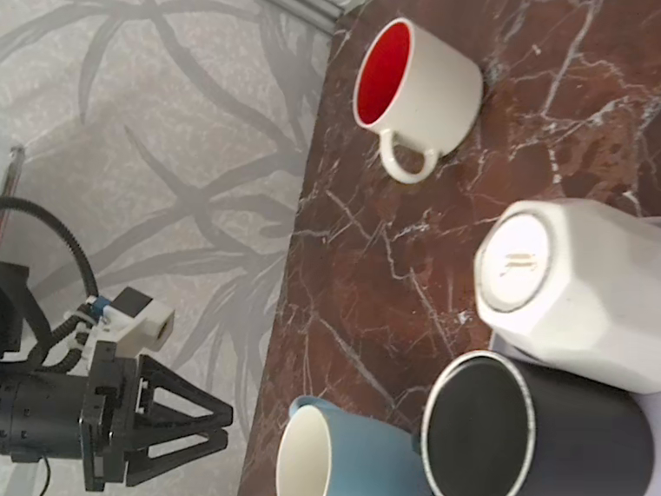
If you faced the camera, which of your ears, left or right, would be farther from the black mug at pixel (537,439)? right
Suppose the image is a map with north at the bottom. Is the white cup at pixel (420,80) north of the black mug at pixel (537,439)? no
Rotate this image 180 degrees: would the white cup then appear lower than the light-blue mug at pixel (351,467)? yes
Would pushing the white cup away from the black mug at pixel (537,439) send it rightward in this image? no
